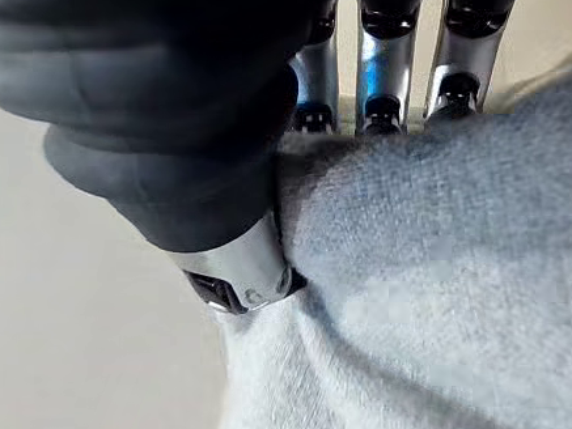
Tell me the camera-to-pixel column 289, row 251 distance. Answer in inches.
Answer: 3.4 inches
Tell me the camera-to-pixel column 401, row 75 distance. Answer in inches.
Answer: 5.0 inches
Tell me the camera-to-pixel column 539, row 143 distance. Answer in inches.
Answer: 2.3 inches
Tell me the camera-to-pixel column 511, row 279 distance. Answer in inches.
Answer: 2.7 inches
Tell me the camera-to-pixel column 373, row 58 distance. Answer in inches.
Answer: 4.2 inches
